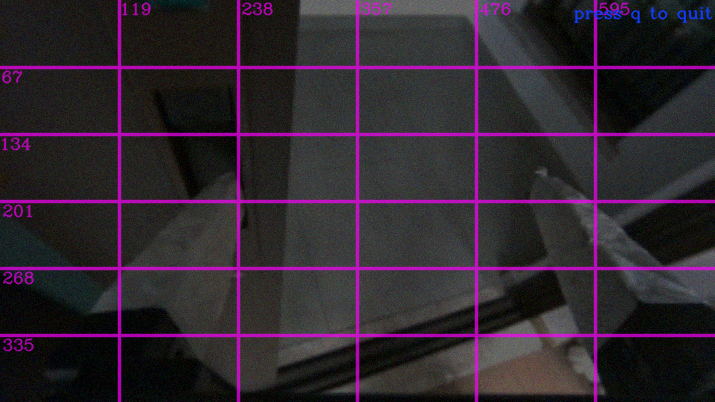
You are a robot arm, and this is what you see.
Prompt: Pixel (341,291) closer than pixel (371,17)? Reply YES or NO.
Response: YES

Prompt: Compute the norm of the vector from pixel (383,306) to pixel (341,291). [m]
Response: ~0.15 m

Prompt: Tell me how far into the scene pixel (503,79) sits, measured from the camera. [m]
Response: ~1.82 m

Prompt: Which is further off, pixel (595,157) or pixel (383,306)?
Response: pixel (595,157)

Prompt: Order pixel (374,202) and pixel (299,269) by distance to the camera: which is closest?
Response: pixel (299,269)

